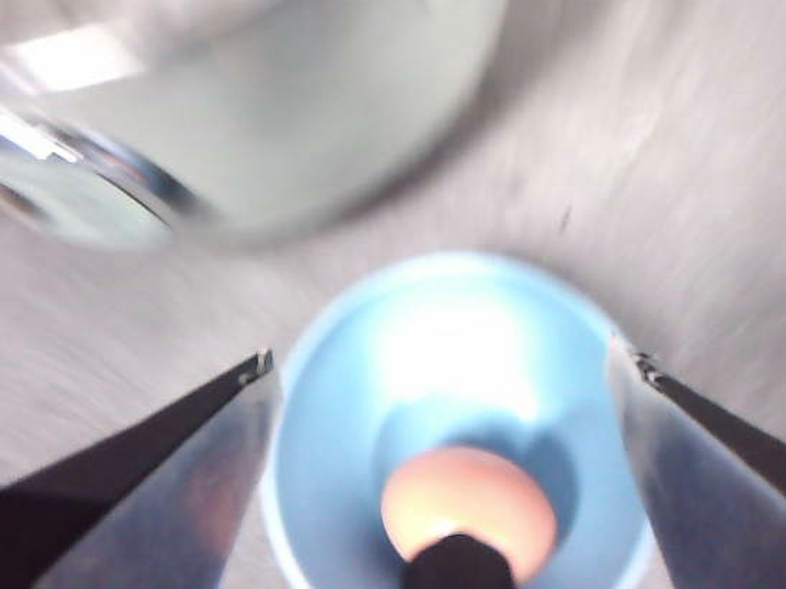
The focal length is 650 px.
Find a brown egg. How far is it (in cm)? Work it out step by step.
Pixel: (454, 489)
Opposite edges: (383, 492), (555, 527)
Apparent span = sqrt((555 - 383)^2 + (527 - 492)^2) = 176 px
Physical span ≈ 5.7 cm
Depth = focal length * physical span / apparent span = 650 * 5.7 / 176 = 21.1 cm
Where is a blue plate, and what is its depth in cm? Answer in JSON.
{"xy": [451, 348], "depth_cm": 24.4}
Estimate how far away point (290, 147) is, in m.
0.198
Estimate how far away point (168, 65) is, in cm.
15.2
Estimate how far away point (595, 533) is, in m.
0.203
